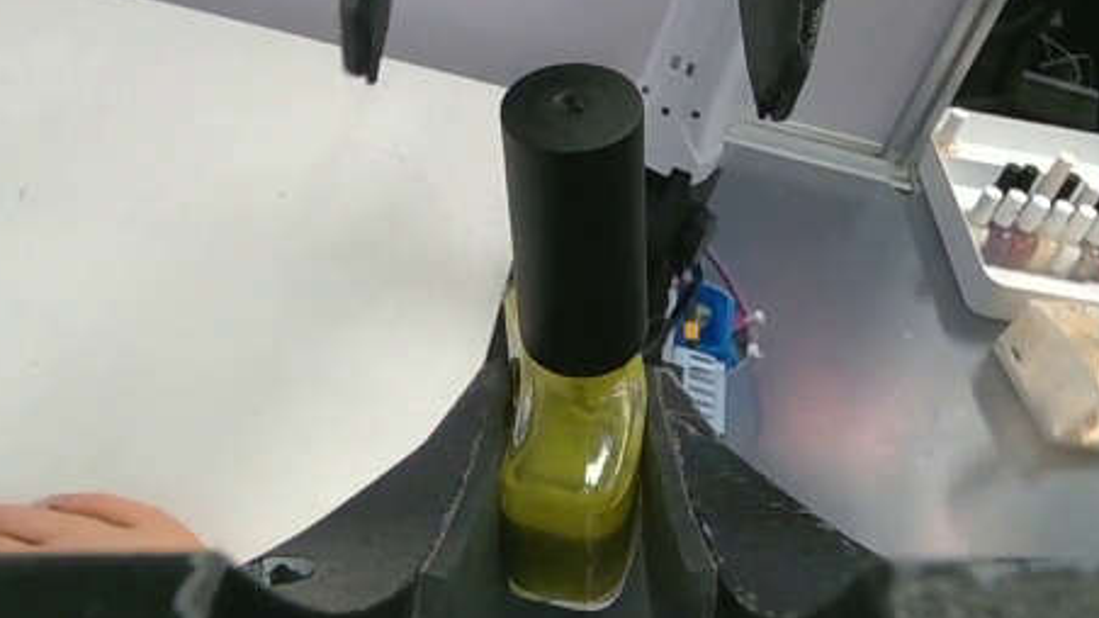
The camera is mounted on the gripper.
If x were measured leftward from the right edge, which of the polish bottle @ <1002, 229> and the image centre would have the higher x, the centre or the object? the centre
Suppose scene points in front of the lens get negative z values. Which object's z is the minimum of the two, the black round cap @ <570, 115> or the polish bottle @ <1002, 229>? the polish bottle
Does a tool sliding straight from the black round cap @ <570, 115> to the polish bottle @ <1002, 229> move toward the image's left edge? no
